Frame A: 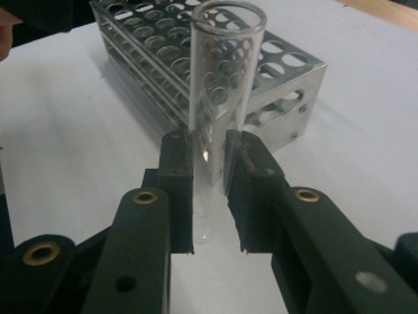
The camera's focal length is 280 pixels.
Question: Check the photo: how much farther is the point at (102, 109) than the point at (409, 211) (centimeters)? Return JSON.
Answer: {"answer_cm": 8}

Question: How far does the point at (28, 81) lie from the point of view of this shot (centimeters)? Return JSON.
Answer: {"answer_cm": 34}

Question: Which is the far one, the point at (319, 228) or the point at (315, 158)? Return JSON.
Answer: {"answer": "point at (315, 158)"}

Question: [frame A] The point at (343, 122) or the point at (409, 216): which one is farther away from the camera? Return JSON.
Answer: {"answer": "point at (343, 122)"}

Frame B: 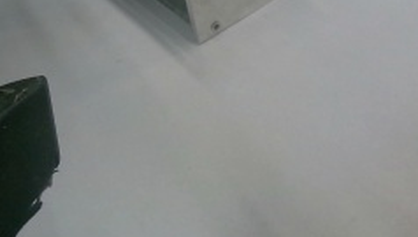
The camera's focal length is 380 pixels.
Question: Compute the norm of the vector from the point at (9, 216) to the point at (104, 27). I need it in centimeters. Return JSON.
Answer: {"answer_cm": 26}

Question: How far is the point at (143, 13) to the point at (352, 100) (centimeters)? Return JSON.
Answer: {"answer_cm": 18}

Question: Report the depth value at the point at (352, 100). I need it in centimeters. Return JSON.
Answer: {"answer_cm": 22}

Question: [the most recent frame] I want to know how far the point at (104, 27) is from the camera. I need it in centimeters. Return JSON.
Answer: {"answer_cm": 31}

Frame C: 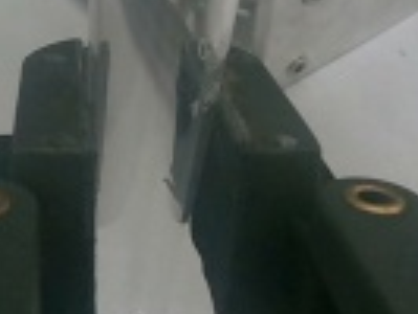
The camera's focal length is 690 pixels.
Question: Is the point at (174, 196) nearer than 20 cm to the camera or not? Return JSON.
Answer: {"answer": true}

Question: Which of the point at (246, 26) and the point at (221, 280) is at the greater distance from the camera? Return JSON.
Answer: {"answer": "point at (246, 26)"}

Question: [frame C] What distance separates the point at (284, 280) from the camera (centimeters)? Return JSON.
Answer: {"answer_cm": 8}

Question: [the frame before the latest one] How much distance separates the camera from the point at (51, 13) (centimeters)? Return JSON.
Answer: {"answer_cm": 33}

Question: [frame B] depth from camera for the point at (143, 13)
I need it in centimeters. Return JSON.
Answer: {"answer_cm": 31}

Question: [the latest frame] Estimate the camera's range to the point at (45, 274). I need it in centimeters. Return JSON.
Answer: {"answer_cm": 8}

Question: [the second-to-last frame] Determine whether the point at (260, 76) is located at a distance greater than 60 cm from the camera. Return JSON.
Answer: {"answer": false}

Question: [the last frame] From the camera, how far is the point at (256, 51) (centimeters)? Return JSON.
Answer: {"answer_cm": 21}

